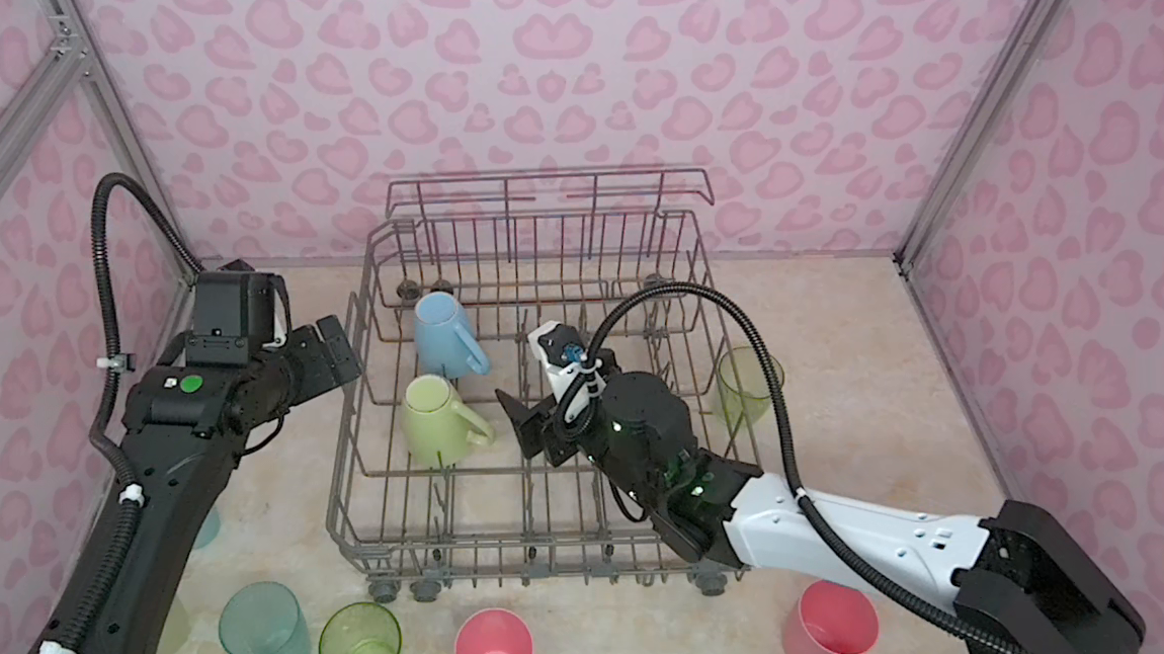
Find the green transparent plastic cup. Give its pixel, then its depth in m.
(360, 643), 0.846 m
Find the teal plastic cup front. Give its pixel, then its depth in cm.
(263, 627), 75.7 cm
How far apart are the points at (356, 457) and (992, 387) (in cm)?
89.0
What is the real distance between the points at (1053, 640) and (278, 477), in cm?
82.9
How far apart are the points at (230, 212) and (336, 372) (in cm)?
57.6
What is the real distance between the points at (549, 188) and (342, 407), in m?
0.491
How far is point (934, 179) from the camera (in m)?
1.152
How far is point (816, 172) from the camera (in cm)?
114.4
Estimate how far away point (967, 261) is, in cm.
114.2
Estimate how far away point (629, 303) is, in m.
0.648
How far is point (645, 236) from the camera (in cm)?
109.7
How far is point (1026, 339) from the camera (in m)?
1.008
